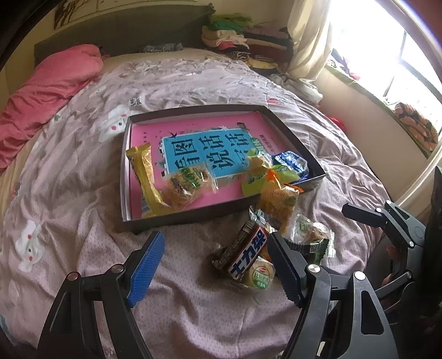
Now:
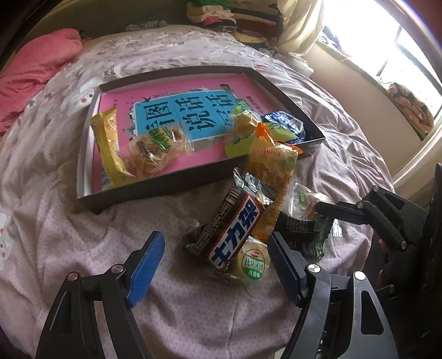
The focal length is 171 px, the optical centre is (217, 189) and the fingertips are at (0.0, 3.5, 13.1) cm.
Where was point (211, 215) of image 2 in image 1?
[231, 240]
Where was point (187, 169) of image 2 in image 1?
[213, 205]
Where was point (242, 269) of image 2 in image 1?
[252, 280]
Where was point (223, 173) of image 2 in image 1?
[239, 206]
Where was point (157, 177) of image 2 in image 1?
[190, 209]
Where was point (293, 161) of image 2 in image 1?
[295, 199]
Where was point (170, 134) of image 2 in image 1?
[199, 174]
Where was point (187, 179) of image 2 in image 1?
[213, 212]
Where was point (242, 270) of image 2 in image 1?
[252, 281]
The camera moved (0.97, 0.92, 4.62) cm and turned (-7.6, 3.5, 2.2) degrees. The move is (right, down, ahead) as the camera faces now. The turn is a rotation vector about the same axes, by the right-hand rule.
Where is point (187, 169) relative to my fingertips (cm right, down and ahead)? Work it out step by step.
Match in image 1: (213, 205)
Lens distortion: small
With the camera's turn undone = (213, 205) rotated by (7.6, -3.5, -2.2) degrees = (203, 183)
Parallax in x = 203 - 187 = 16 px
Pixels from centre = 203 - 217 = -14 px
Depth = (focal length * move right - pixels from centre * move ahead) / parallax = (171 * 0.97 - (-14) * 4.62) / 16 = (165.87 - (-64.68)) / 16 = 230.55 / 16 = 14.4 cm
Right of the camera = (x - centre x) * depth / focal length = (187 - 217) * 14.4 / 171 = -2.5 cm
Down from the camera = (y - centre y) * depth / focal length = (169 - 189) * 14.4 / 171 = -1.7 cm
Offset = (right, down, depth) - fingertips = (-2.5, -1.7, 14.4) - (0.0, 3.5, 13.1) = (-2.5, -5.2, 1.3) cm
Between the fingers? no
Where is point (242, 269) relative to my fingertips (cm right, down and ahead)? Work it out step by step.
Match in image 1: (252, 280)
Lens distortion: too large to triangulate
Depth ~ 12.0 cm
Right of the camera ~ 1.9 cm
Down from the camera ~ 6.1 cm
Offset = (right, down, depth) - fingertips = (1.9, 6.1, 12.0) - (0.0, 3.5, 13.1) = (1.9, 2.6, -1.1) cm
Between the fingers? no
